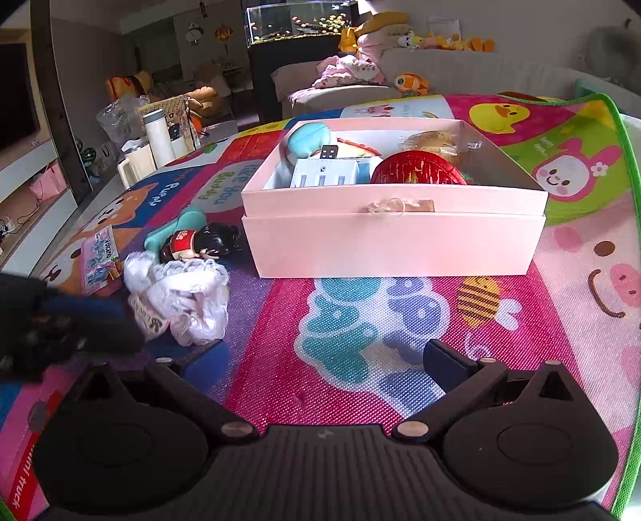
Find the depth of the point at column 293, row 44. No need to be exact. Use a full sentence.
From the viewpoint of this photo, the point at column 293, row 44 is 184cm away.

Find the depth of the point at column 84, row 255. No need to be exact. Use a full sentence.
From the viewpoint of this photo, the point at column 84, row 255 is 23cm away.

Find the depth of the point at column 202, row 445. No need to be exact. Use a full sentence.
From the viewpoint of this photo, the point at column 202, row 445 is 5cm away.

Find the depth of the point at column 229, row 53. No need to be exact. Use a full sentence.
From the viewpoint of this photo, the point at column 229, row 53 is 393cm away.

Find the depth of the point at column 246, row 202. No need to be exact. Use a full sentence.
From the viewpoint of this photo, the point at column 246, row 202 is 18cm away.

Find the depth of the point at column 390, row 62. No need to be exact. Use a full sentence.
From the viewpoint of this photo, the point at column 390, row 62 is 151cm away.

